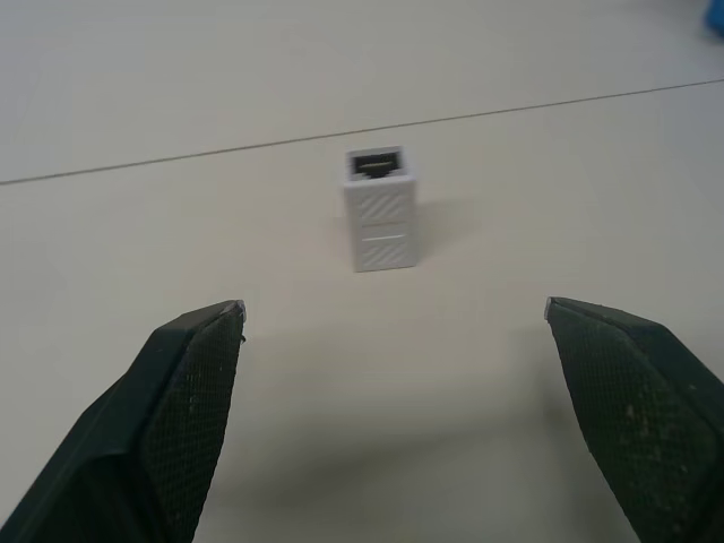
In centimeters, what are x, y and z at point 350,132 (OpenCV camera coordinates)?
(-0.7, -6.1, 19.5)

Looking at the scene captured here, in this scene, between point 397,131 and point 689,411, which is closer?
point 689,411

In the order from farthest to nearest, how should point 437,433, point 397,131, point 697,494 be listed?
point 397,131, point 437,433, point 697,494

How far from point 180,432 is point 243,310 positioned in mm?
36

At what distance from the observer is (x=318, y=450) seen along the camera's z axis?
96 mm

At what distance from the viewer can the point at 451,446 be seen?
0.099m

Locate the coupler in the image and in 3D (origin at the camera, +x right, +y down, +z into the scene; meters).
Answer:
(381, 210), at (0.005, -0.017, 0.126)

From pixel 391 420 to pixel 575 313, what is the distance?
47mm

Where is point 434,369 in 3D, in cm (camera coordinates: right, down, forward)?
(1.8, 2.5, 11.4)

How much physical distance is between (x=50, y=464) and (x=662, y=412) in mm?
83

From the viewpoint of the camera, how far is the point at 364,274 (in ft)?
0.470

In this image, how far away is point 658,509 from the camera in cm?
6.4

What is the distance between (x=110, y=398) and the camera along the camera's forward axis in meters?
0.063

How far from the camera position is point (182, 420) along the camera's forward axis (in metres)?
0.066

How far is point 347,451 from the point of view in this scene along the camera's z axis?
9.8 centimetres

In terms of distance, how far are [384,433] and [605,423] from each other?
46mm

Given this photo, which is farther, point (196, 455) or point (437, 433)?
point (437, 433)

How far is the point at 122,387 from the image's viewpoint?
0.208 ft
